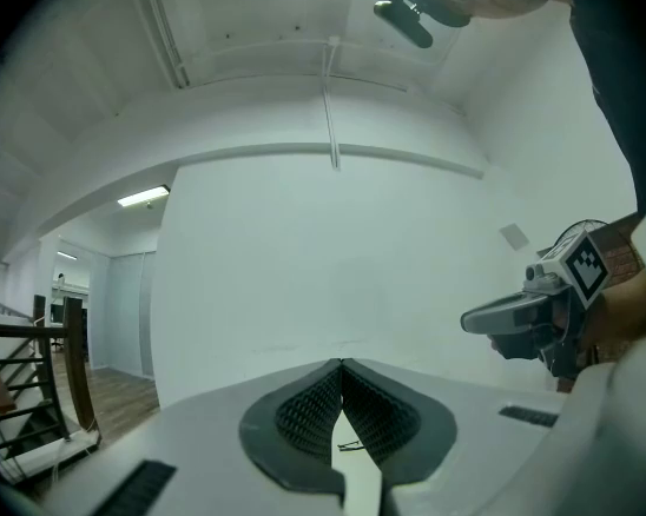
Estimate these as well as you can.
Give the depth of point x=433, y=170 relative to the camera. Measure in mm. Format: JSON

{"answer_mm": 1096}

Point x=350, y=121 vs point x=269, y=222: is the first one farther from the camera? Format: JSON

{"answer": true}

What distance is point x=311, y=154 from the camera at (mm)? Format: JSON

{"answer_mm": 1043}

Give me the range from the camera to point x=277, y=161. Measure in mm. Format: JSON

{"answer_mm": 1012}

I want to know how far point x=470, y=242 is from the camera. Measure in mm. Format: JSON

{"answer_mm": 945}

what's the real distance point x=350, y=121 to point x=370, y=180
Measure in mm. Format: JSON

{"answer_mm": 521}

